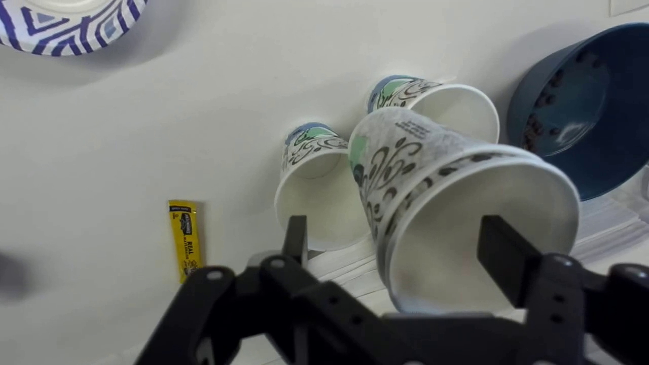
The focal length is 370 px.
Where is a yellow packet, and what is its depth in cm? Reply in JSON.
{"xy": [185, 238], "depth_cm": 38.8}
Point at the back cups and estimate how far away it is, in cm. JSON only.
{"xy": [325, 197], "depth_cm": 37.1}
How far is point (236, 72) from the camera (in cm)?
32.7
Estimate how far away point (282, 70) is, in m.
0.334
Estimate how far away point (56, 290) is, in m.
0.393
